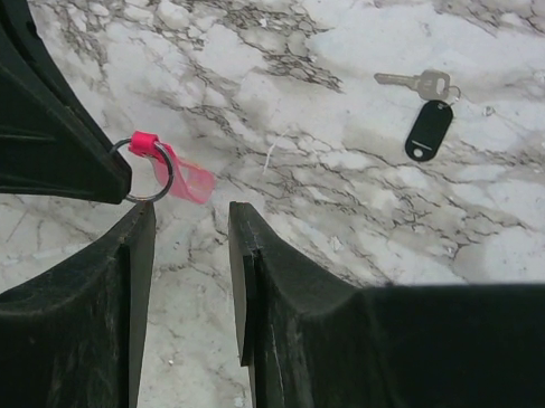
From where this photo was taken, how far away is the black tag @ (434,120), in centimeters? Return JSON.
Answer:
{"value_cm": 31.4}
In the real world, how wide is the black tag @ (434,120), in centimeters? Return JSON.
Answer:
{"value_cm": 2.2}
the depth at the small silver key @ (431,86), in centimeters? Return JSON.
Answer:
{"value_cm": 32.4}
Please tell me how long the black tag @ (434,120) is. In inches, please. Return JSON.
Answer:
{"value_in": 1.9}
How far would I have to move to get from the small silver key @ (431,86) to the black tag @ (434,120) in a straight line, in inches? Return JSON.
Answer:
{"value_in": 1.1}
